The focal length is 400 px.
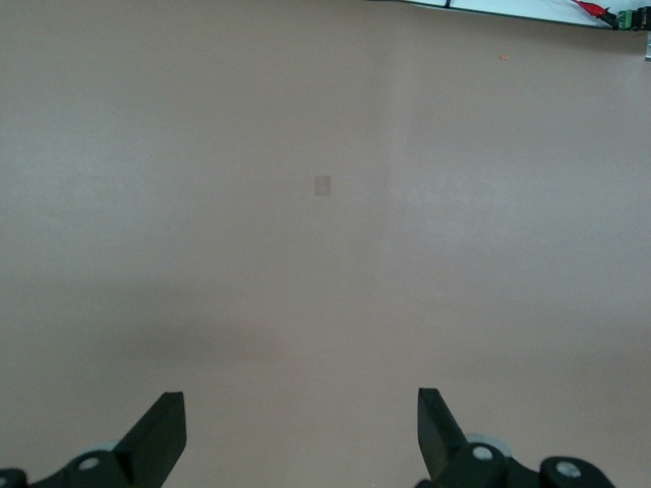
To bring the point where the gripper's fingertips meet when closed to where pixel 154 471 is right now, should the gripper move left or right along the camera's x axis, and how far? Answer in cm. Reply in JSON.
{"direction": "left", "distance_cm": 4.5}

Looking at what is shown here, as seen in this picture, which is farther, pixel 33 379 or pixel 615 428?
pixel 615 428

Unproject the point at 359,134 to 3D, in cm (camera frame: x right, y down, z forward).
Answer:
(4.5, -16.7, 57.7)

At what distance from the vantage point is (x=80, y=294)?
0.570m

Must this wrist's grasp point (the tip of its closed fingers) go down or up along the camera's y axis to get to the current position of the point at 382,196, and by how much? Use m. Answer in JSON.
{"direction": "up", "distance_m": 0.139}

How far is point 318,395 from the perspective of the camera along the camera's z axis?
60.1cm

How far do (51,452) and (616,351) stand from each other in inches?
34.85

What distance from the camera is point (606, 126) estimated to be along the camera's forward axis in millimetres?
598

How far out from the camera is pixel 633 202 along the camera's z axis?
608mm

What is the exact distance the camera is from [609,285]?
61.6 centimetres

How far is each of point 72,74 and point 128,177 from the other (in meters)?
0.160

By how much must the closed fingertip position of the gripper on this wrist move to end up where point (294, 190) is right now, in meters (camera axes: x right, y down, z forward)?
(-0.040, -0.147, 0.413)

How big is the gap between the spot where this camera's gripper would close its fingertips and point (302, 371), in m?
0.451

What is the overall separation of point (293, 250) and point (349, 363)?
0.630 ft

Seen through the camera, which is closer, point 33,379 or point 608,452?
point 33,379

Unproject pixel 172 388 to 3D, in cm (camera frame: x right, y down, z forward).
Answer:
(-23.4, 21.1, 58.7)

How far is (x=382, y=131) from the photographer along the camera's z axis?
0.579m

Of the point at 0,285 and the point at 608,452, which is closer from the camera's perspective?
the point at 0,285

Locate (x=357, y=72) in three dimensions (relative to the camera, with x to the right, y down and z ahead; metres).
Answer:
(0.042, -0.256, 0.571)

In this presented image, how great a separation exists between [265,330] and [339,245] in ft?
0.552

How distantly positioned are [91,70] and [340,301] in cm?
48.4

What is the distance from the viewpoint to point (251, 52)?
0.561m

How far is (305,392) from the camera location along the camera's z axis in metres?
0.600

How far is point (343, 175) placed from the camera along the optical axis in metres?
0.580

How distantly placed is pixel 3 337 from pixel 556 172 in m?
0.857
